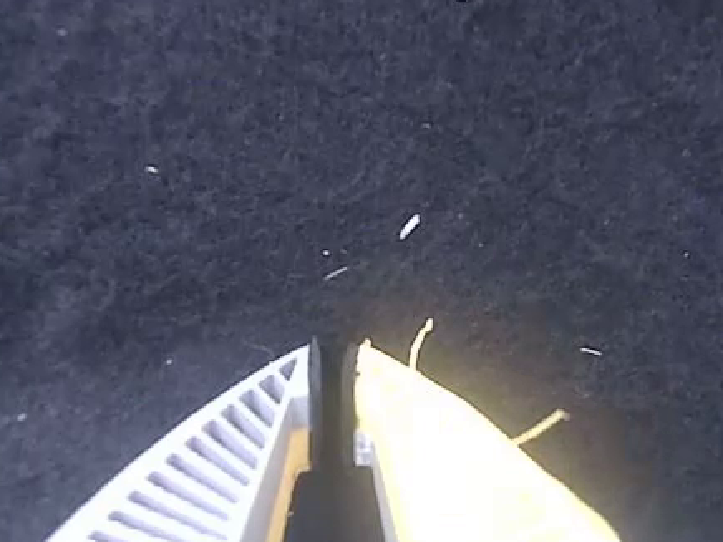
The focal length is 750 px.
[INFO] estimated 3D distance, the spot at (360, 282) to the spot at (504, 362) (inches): 1
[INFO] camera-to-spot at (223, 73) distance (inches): 5
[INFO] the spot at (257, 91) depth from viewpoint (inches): 5
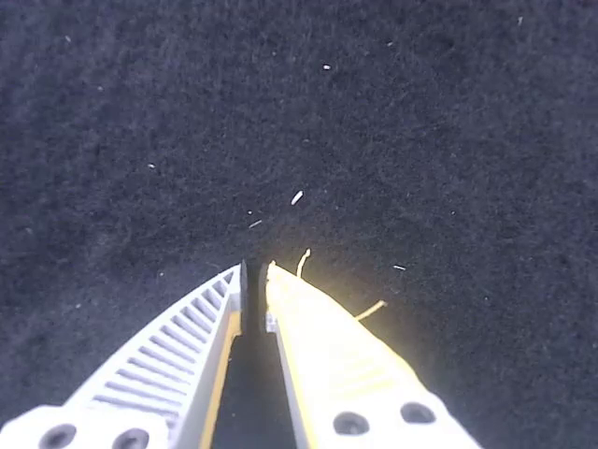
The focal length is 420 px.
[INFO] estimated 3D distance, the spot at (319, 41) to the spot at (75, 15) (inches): 3
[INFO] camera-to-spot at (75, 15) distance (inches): 5
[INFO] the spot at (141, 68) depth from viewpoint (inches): 5
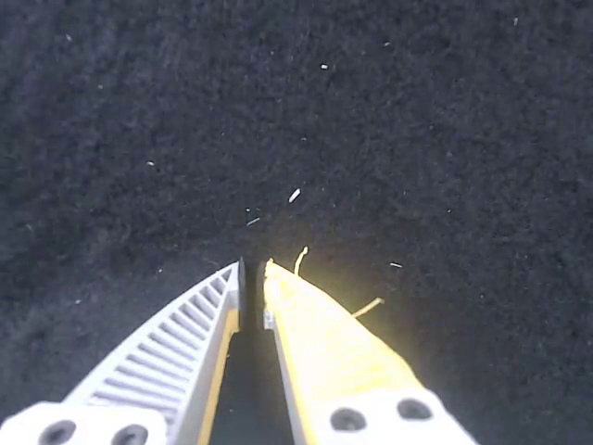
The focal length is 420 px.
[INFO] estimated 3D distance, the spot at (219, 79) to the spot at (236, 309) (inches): 3
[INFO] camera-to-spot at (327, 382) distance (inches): 3
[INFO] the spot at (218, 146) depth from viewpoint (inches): 5
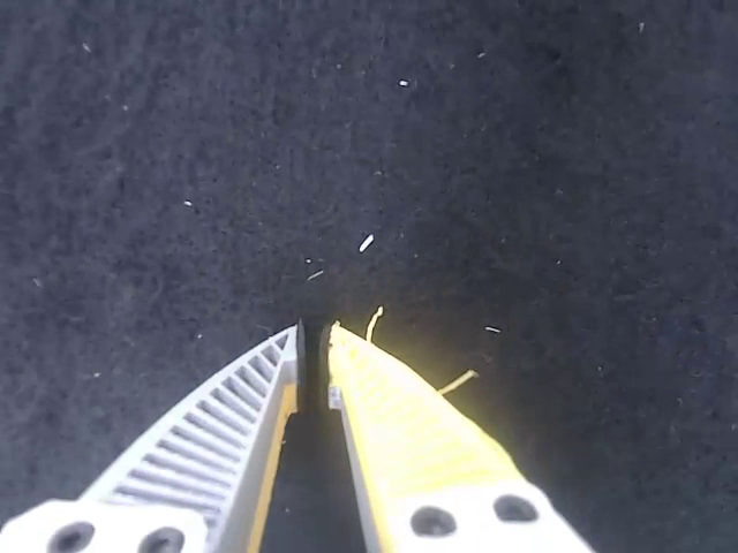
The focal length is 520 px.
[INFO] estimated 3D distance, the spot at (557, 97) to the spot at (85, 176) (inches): 5
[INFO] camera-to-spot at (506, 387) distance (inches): 6
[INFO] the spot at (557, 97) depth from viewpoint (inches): 6
